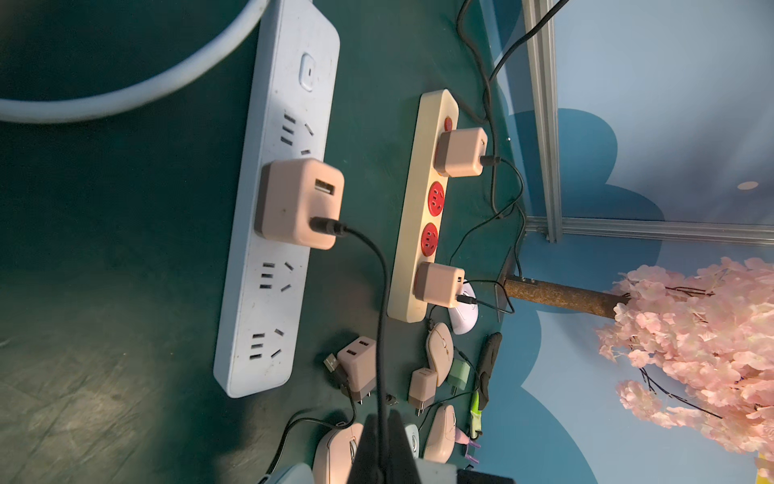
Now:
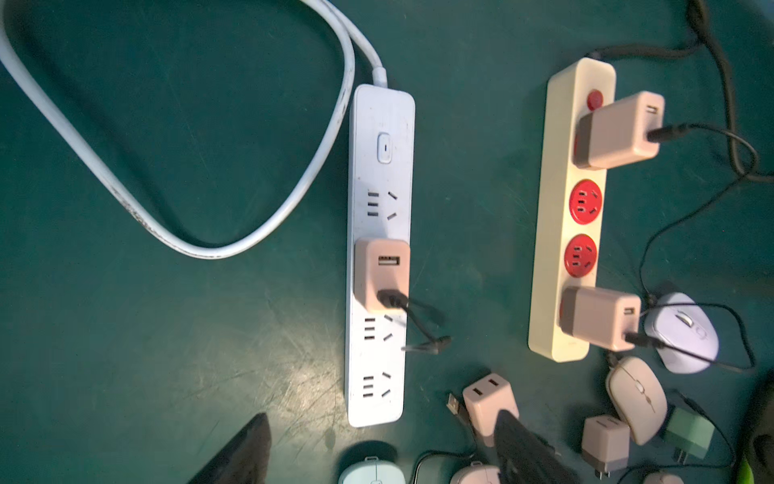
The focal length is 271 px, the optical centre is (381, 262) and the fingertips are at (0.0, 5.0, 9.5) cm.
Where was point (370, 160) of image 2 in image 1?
[291, 77]
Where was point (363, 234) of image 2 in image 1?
[278, 159]
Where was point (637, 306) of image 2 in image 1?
[463, 276]
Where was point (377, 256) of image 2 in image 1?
[314, 178]
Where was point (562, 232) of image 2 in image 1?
[422, 218]
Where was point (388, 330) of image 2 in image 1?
[286, 280]
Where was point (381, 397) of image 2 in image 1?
[270, 358]
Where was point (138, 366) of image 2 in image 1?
out of view
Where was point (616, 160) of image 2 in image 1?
[461, 171]
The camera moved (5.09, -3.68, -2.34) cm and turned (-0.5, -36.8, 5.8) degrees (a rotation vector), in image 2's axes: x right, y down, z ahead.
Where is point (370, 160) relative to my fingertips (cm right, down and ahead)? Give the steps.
Same point in image 1: (291, 77)
Lens distortion: small
Corrected for the turn = (291, 77) rotated by (0.5, 36.8, -5.8) degrees = (452, 78)
Parallax in x = 452 − 370 = 82 px
Pixels from centre = 452 − 381 = 71 px
Depth = (focal length × move right − pixels from centre × move ahead) / parallax = (271 × 5.09 − 71 × (-2.34)) / 82 = (1379.39 − (-166.14)) / 82 = 1545.53 / 82 = 18.8 cm
Right of the camera ≈ -0.8 cm
Down from the camera ≈ -6.7 cm
Offset = (right, down, depth) − fingertips = (-0.8, -6.7, 18.8) − (0.0, 5.0, 9.5) = (-0.8, -11.7, 9.3) cm
Between the fingers? no
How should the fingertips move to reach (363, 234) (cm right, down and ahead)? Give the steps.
Same point in image 1: (278, 159)
Lens distortion: small
Corrected for the turn = (278, 159) rotated by (0.5, 36.8, -5.8) degrees = (448, 162)
Parallax in x = 448 − 363 = 85 px
Pixels from centre = 448 − 381 = 67 px
Depth = (focal length × move right − pixels from centre × move ahead) / parallax = (271 × 5.09 − 67 × (-2.34)) / 85 = (1379.39 − (-156.78)) / 85 = 1536.17 / 85 = 18.1 cm
Right of the camera ≈ -1.2 cm
Down from the camera ≈ -1.7 cm
Offset = (right, down, depth) − fingertips = (-1.2, -1.7, 18.1) − (0.0, 5.0, 9.5) = (-1.2, -6.7, 8.6) cm
Between the fingers? no
